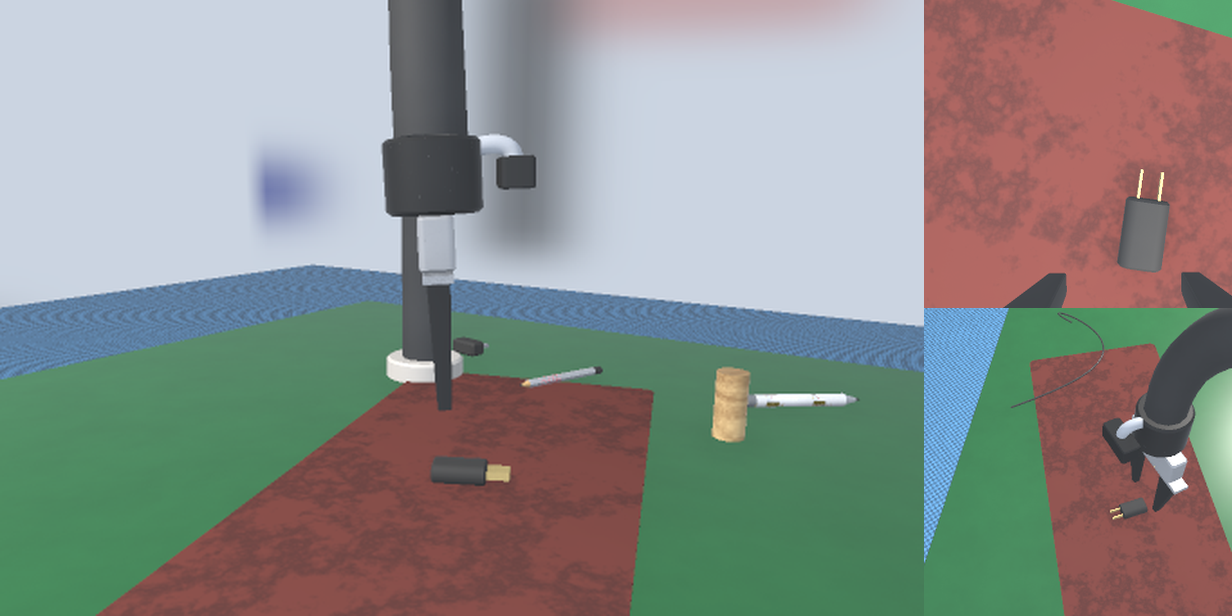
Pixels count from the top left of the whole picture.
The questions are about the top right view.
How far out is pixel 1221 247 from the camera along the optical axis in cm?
20.8

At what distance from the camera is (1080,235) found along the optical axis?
21.9 cm

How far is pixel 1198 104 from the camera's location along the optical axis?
0.21m

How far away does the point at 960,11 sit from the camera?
0.771 feet

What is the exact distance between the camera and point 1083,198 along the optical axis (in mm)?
220

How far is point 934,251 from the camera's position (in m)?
0.23

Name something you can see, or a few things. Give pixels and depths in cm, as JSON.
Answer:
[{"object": "charger", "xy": [1144, 231], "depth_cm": 19.9}]
